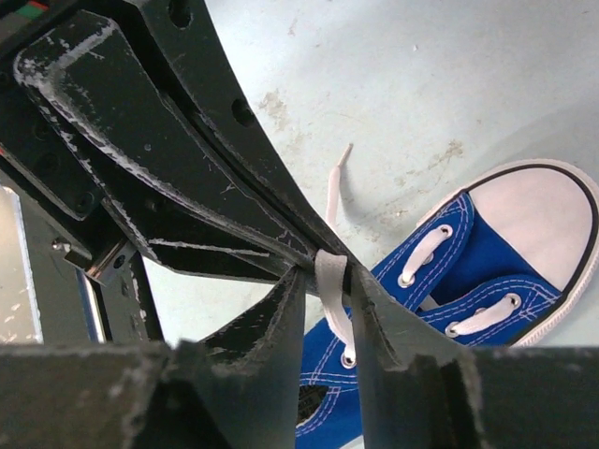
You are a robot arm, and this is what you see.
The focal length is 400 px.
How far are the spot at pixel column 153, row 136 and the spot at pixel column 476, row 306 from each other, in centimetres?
17.1
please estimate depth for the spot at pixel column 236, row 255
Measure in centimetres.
15.8
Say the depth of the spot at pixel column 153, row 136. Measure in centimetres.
10.6
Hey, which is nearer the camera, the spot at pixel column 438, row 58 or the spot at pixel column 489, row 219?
spot at pixel column 489, row 219
